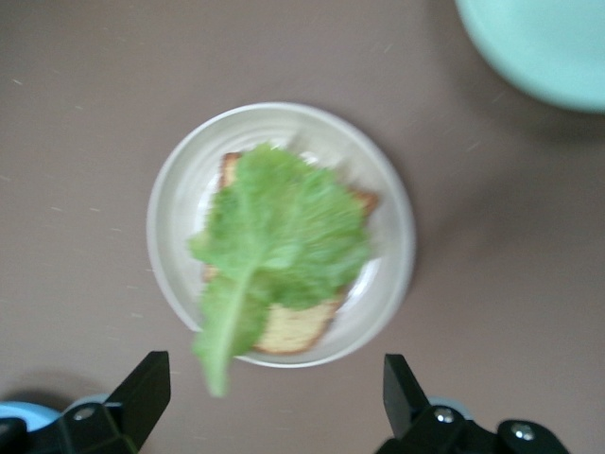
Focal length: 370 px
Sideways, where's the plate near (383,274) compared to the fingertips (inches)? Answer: Right by 2.7 inches.
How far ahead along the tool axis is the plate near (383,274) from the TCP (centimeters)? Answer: 10.6 centimeters.
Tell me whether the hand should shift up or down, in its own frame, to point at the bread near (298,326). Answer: Down.
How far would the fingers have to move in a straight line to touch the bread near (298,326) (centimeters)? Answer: 11.0 centimeters.
